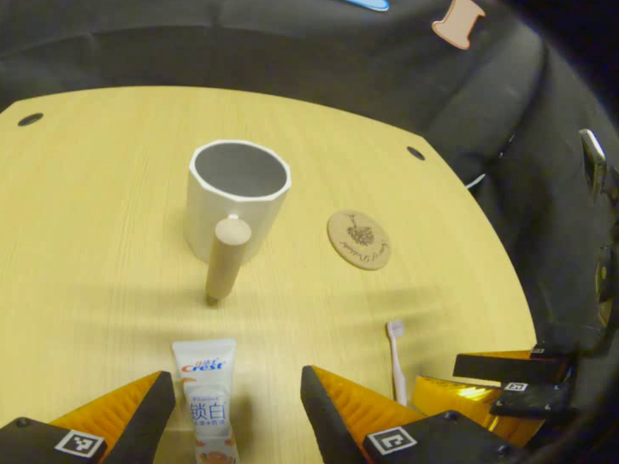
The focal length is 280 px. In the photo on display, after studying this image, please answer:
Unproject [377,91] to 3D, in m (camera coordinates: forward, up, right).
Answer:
(0.645, 0.432, 0.212)

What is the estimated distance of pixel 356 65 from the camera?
56.9cm

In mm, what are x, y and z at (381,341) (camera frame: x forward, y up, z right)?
(265, -127, 84)

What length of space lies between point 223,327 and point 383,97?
2.463ft

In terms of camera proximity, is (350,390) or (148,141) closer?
(350,390)

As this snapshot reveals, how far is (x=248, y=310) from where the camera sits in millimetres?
229

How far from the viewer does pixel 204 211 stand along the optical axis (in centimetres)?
19.4

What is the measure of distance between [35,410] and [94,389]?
0.066 meters

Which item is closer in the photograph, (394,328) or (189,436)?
(189,436)

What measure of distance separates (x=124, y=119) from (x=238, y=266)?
1.286ft

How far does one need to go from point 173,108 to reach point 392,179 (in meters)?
0.430

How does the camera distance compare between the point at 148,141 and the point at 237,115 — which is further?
the point at 237,115

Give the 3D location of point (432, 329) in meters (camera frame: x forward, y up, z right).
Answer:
(0.307, -0.132, 0.166)

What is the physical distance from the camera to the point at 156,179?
0.286 metres

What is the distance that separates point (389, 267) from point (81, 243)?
35.5 centimetres

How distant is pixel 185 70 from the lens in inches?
18.99

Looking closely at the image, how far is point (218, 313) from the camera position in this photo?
0.706ft

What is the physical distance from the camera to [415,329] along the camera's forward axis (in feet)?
0.971

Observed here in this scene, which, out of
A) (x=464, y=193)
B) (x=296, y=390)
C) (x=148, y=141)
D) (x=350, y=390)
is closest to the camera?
(x=350, y=390)

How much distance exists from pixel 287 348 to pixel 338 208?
0.227 metres

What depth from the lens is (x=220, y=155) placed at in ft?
0.746

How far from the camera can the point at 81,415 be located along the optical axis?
0.056 metres

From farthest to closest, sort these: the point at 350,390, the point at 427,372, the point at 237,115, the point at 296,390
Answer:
the point at 237,115 → the point at 427,372 → the point at 296,390 → the point at 350,390
